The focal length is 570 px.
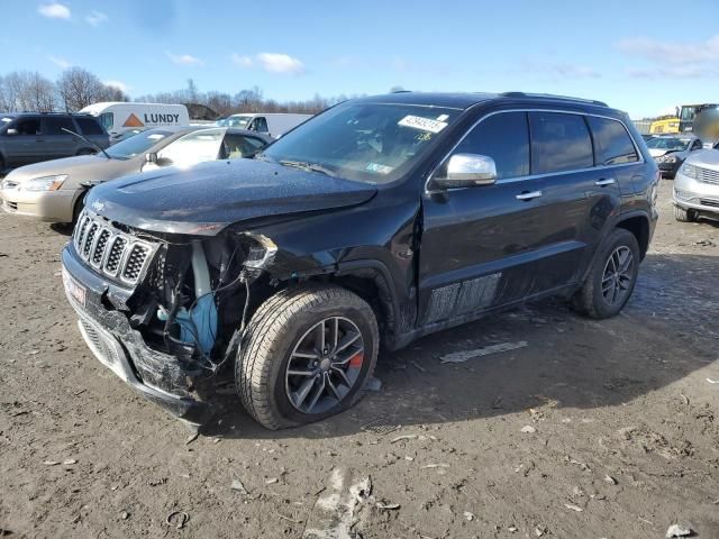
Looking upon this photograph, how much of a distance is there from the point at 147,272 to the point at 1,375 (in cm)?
167

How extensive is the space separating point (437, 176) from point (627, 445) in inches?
75.0

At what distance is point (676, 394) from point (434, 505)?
2.23 metres

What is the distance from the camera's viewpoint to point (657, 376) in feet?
13.7

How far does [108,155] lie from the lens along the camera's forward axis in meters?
8.08

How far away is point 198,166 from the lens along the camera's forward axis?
12.0ft

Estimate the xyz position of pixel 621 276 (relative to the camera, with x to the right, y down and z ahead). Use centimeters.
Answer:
(245, 7, 530)

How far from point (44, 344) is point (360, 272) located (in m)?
2.56

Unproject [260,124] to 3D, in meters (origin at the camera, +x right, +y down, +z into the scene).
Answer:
(-4.37, -6.40, 25.02)

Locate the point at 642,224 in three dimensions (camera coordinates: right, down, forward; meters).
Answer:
(2.66, -0.43, 5.36)

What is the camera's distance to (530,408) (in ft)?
11.8

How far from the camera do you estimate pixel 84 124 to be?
15328 millimetres

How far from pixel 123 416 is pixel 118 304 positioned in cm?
77

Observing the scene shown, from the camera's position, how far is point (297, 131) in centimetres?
450

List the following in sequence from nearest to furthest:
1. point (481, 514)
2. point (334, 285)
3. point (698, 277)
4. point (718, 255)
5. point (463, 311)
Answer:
point (481, 514) → point (334, 285) → point (463, 311) → point (698, 277) → point (718, 255)

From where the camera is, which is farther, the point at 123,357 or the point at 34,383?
the point at 34,383

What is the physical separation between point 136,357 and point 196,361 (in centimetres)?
29

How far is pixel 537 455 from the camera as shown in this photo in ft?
10.2

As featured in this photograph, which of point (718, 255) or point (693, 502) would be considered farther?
point (718, 255)

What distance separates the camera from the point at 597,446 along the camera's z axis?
3215 millimetres

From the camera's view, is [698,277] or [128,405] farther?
[698,277]

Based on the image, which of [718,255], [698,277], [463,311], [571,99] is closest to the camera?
[463,311]

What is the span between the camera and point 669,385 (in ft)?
13.2
